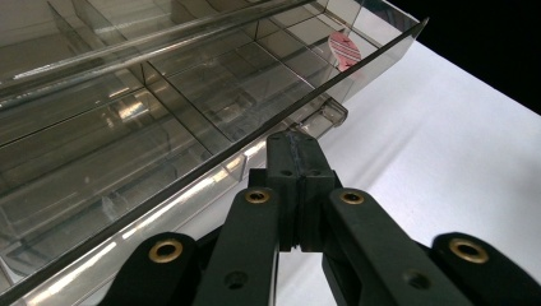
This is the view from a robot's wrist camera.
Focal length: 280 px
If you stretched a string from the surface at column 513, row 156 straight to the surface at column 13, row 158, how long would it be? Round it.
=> Roughly 41 cm in a straight line.
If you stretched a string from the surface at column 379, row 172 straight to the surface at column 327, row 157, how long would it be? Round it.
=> Roughly 5 cm in a straight line.
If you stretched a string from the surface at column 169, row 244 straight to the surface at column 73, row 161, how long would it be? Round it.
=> Roughly 16 cm in a straight line.
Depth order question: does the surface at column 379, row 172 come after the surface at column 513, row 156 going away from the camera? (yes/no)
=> No
